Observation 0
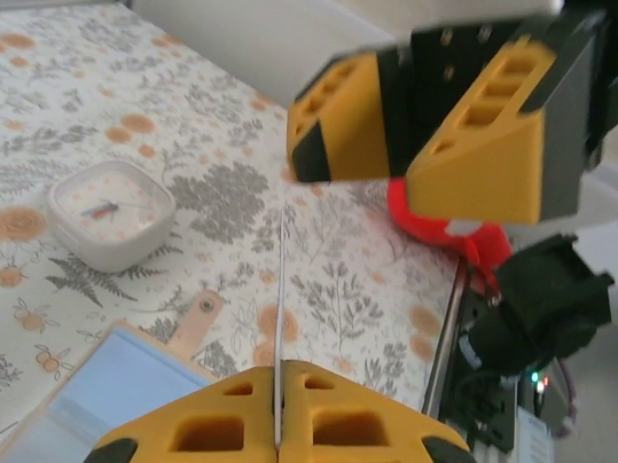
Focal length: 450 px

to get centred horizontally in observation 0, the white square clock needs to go right.
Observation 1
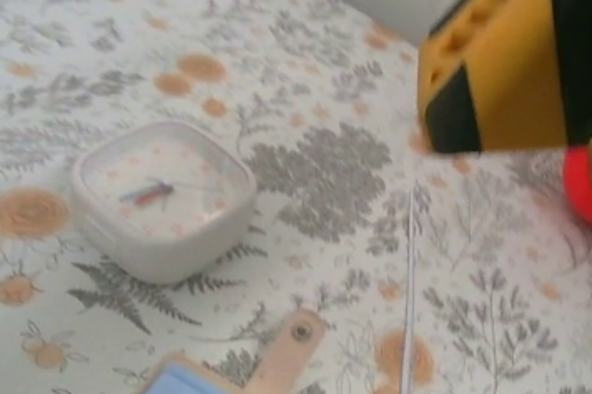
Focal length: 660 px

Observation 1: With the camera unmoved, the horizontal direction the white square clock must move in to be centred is right.
